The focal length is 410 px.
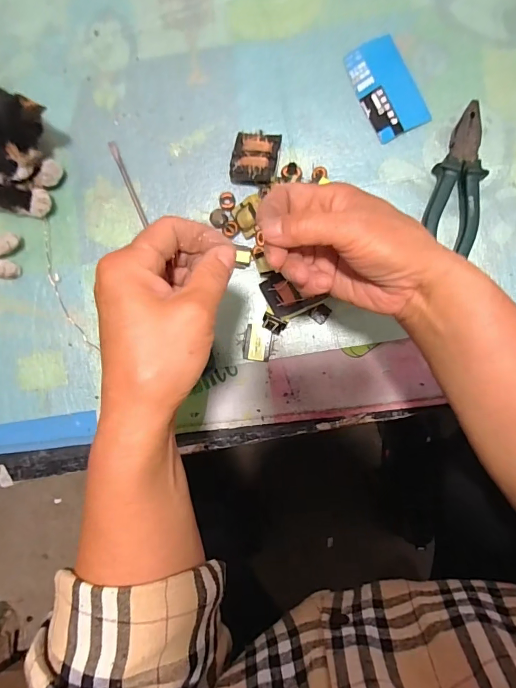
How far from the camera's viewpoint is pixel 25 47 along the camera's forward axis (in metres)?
0.499

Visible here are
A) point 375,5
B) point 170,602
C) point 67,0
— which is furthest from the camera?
point 67,0

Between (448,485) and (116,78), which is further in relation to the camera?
(116,78)

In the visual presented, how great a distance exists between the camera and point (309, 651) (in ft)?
0.853

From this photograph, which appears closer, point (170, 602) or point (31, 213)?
point (170, 602)

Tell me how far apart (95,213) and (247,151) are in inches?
7.62

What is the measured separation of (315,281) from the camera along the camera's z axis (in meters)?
0.277

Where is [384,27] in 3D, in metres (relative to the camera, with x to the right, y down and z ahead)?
(0.138, -0.346, 0.453)

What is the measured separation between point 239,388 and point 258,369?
3.2 centimetres

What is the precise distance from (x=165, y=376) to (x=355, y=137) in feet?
1.256

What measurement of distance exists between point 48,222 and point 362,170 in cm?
36.8

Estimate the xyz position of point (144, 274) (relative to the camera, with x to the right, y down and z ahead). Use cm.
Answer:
(-6.0, -3.7, 21.9)

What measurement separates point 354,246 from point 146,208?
31.2 centimetres

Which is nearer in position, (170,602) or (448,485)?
(170,602)

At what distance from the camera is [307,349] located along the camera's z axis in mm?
466

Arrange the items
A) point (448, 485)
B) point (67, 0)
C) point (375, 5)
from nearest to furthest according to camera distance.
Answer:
point (448, 485)
point (375, 5)
point (67, 0)

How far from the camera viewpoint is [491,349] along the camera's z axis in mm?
257

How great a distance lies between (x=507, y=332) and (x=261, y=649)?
10.06 inches

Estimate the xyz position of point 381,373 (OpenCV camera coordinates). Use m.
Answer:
(0.136, 0.032, 0.458)

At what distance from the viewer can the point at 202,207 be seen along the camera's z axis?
0.477 m

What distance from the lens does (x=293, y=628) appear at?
0.283m

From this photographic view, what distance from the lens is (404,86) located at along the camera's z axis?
45.2 centimetres

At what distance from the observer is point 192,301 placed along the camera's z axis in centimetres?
21.9
